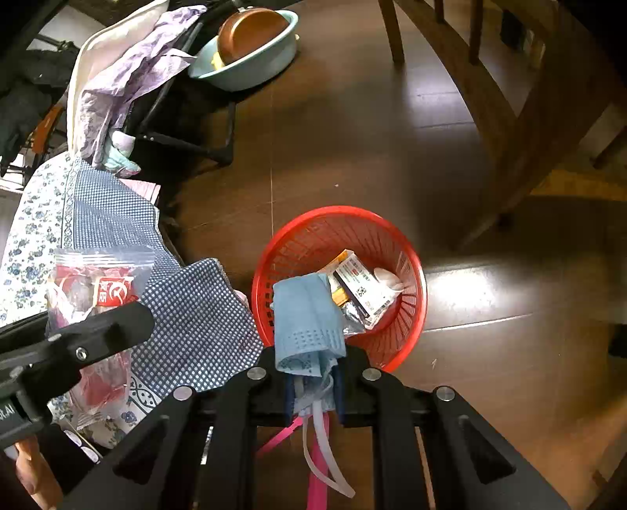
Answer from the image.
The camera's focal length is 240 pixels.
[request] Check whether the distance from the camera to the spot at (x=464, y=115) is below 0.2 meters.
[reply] No.
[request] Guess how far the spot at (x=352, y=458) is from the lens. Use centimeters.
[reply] About 38.8 centimeters.
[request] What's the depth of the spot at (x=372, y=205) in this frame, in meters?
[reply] About 0.436 meters.
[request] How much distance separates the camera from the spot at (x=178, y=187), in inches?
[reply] About 26.5 inches.
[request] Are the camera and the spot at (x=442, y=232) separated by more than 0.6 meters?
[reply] No.
